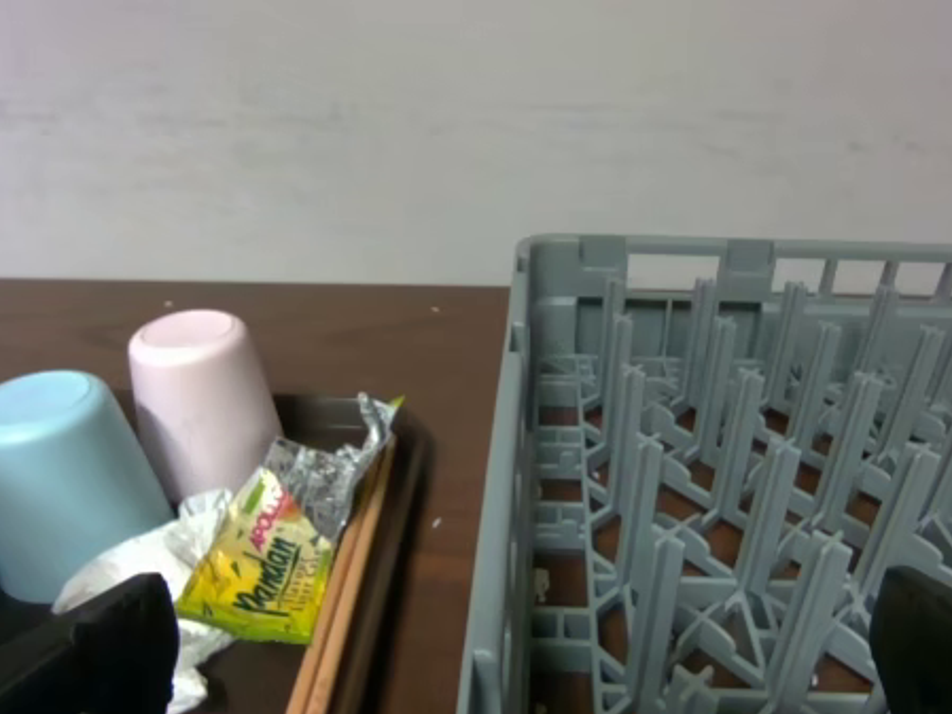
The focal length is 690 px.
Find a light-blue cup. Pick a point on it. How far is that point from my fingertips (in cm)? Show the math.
Where the fingertips would meet: pixel (522, 631), depth ≈ 9.5 cm
Light-blue cup: pixel (66, 490), depth ≈ 28.4 cm
Ahead = object depth - fingertip depth = 28.4 - 9.5 = 18.9 cm
Right of the fingertips ≈ -19.0 cm
Down from the fingertips ≈ 1.2 cm
Distance = √(ahead² + right² + down²) = √(18.9² + (-19.0)² + 1.2²) = 26.8 cm
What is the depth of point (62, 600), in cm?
28.9
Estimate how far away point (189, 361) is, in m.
0.327
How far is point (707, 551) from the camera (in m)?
0.315
